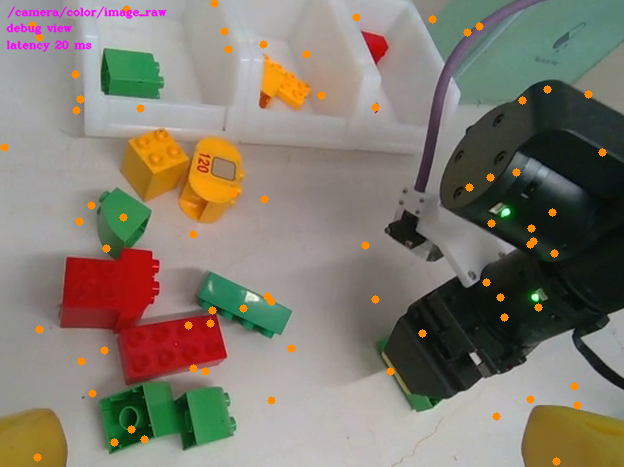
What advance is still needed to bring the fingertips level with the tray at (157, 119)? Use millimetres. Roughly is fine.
283mm.

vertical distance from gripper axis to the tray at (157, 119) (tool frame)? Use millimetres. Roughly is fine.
Up: 19mm.

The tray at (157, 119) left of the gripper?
Yes.

